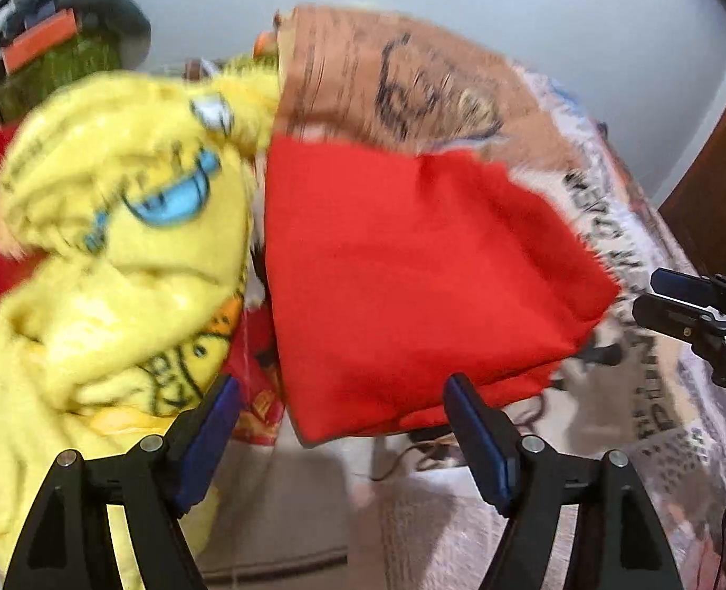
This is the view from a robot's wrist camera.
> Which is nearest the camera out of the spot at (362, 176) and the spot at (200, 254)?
spot at (200, 254)
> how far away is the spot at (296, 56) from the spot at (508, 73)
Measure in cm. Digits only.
41.2
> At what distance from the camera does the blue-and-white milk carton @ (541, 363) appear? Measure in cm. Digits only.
Not found.
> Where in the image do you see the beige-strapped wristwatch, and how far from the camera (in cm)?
No beige-strapped wristwatch in this image.
